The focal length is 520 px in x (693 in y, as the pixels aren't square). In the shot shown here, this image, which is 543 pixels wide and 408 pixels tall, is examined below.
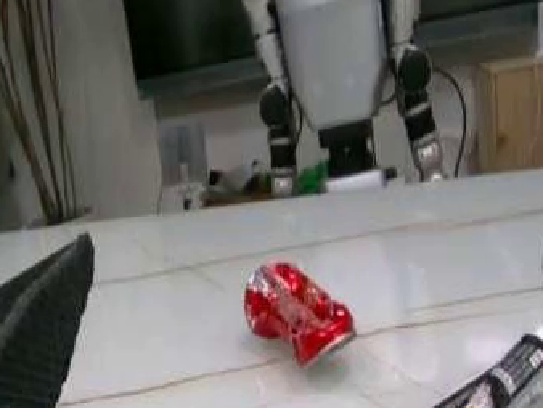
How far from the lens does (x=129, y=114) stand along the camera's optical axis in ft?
8.913

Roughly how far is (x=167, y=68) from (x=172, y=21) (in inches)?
6.39

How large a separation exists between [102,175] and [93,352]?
242.5cm

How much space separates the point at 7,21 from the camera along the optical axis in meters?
2.523

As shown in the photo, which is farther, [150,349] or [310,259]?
[310,259]

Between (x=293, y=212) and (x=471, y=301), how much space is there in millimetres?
408

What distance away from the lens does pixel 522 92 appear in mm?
1984

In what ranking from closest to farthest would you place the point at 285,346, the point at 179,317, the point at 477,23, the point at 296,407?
the point at 296,407
the point at 285,346
the point at 179,317
the point at 477,23

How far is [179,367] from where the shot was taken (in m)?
0.474

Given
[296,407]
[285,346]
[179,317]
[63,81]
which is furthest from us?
[63,81]

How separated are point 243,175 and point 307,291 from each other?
1.898 meters

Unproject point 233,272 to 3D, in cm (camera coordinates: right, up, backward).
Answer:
(-4.8, -6.7, -66.8)

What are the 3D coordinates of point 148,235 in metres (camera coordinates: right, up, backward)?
(-0.214, -0.041, -0.899)

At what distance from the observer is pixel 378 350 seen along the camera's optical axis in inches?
17.39

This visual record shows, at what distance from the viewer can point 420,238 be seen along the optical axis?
26.04 inches

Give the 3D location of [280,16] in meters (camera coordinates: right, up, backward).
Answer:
(0.018, 0.272, -1.023)

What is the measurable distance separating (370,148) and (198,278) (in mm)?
489

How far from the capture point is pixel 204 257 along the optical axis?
742 millimetres

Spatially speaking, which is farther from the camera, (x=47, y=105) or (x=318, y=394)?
(x=47, y=105)

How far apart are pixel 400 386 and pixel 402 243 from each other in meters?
0.280

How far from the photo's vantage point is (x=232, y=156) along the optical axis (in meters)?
2.595

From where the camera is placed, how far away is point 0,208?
2.987 meters
